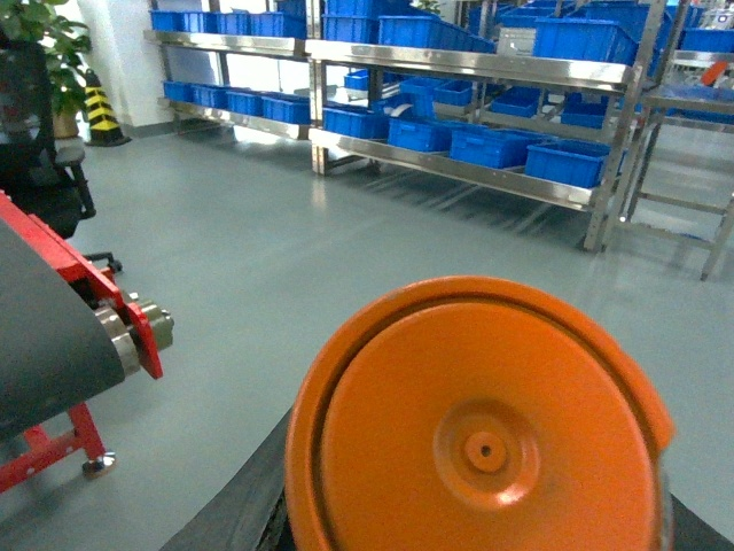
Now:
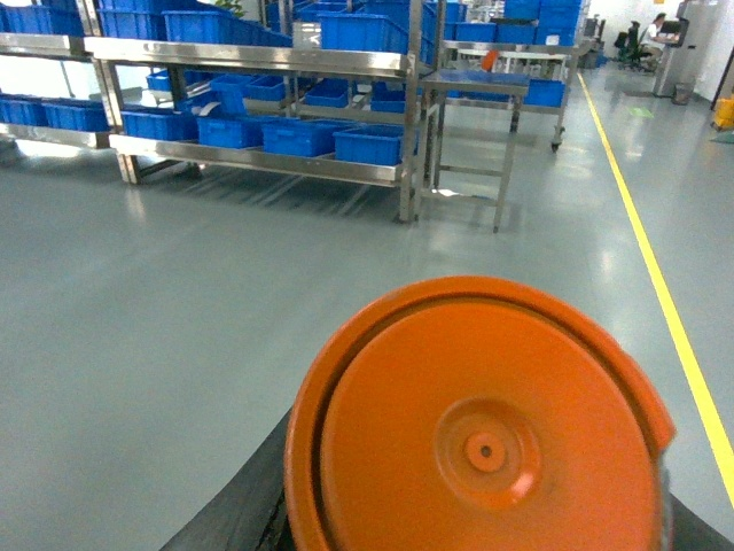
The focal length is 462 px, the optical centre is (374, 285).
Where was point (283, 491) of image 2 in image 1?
on the gripper
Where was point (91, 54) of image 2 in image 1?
[309, 55]
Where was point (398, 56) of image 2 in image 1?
[622, 68]
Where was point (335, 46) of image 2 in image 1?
[549, 54]
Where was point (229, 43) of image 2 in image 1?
[436, 47]
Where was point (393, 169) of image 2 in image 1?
[589, 192]
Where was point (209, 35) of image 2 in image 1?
[418, 39]
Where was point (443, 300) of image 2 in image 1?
moved
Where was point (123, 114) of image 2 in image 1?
[324, 110]
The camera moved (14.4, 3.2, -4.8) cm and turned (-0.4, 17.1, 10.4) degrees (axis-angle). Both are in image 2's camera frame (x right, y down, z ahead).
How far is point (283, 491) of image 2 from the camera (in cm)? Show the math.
Same point in image 1: it moves with the camera, so can't triangulate
Estimated depth ≈ 6.9 cm
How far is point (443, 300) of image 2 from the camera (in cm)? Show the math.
Same point in image 1: it moved, so can't triangulate
Estimated depth ≈ 7.0 cm
